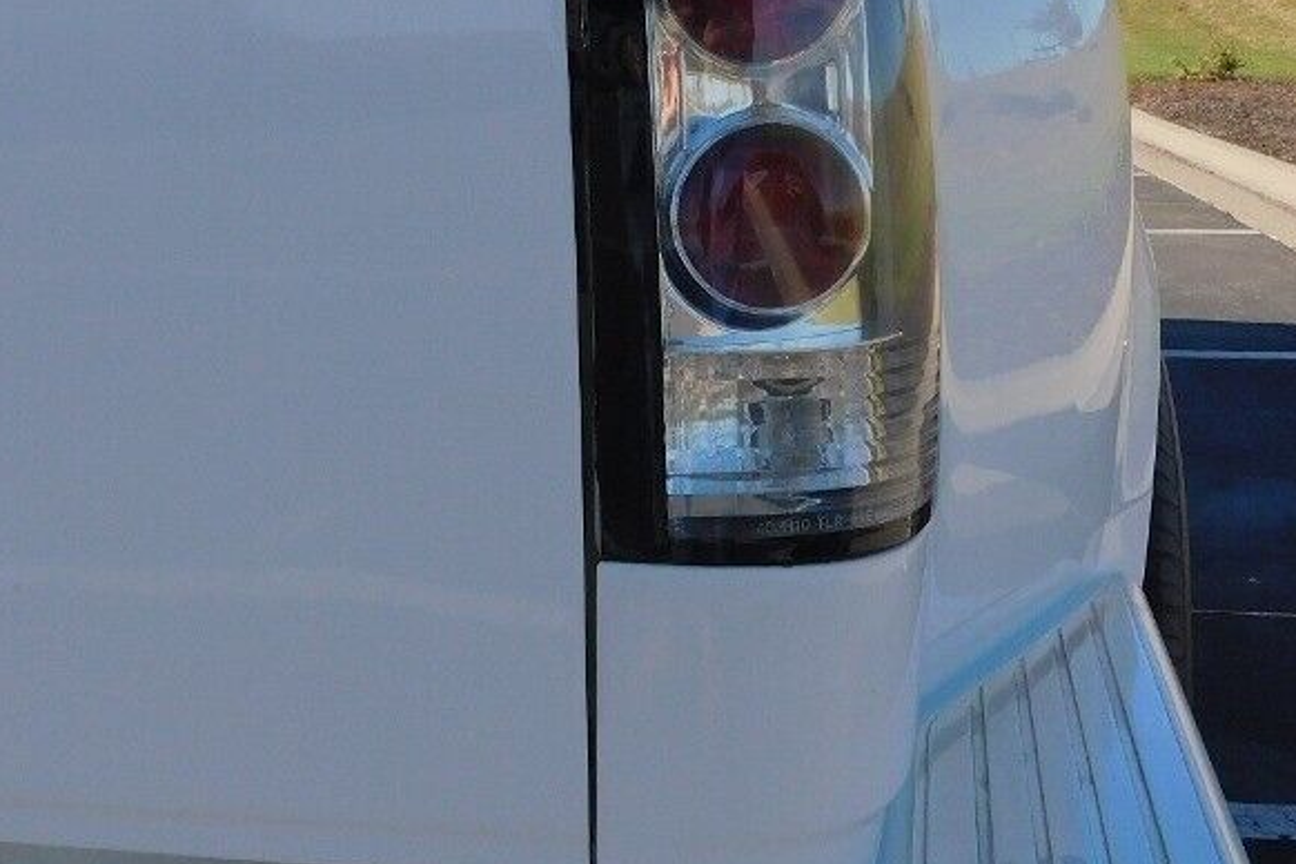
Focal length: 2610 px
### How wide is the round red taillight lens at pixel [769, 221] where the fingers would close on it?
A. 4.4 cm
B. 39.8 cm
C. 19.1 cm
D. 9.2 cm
D. 9.2 cm

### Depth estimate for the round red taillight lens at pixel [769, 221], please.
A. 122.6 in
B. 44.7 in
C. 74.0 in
B. 44.7 in

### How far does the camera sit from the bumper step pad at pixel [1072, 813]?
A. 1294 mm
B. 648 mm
A. 1294 mm

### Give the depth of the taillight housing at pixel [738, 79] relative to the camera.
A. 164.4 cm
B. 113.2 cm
B. 113.2 cm

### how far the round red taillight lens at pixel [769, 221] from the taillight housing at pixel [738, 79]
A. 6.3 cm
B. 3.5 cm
A. 6.3 cm

